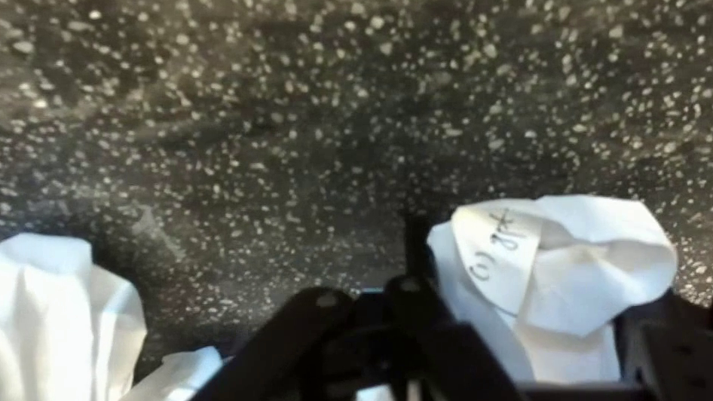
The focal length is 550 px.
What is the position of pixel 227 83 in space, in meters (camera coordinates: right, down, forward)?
(-0.030, -0.028, 0.133)

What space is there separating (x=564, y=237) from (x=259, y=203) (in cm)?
8.5

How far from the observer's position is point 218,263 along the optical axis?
182 millimetres

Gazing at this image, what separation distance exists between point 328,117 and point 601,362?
0.09m

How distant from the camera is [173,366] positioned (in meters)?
0.22

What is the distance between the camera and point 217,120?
141 millimetres

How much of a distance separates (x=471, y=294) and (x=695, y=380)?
0.05 meters

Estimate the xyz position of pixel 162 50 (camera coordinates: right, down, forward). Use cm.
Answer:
(-4.4, -3.4, 12.8)

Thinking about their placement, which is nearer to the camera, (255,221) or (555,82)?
(555,82)

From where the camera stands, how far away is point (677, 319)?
0.11 metres

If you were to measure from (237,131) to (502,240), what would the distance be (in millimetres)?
71

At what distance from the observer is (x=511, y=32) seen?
0.393ft

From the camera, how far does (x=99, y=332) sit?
0.520 ft

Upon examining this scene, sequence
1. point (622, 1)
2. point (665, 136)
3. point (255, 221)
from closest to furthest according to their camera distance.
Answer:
point (622, 1) → point (665, 136) → point (255, 221)

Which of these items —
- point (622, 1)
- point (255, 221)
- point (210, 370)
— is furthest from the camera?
point (210, 370)

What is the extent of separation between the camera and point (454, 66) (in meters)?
0.13

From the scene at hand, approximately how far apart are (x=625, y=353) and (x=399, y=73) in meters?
0.08

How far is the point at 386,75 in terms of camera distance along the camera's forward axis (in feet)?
0.42

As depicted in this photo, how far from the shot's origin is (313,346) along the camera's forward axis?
0.344 feet

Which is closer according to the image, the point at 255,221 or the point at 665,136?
the point at 665,136

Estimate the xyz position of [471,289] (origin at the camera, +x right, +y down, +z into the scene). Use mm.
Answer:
(26, 20, 125)

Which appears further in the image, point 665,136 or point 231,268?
point 231,268

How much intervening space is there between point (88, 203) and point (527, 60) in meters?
0.13
